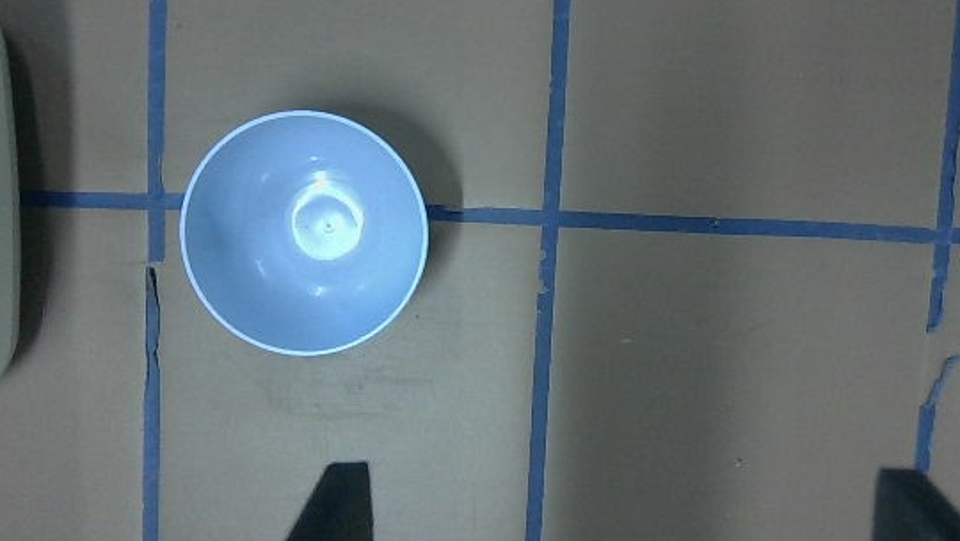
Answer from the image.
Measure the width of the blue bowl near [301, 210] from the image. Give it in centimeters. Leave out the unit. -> 13.7
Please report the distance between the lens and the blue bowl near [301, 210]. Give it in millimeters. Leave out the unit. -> 506
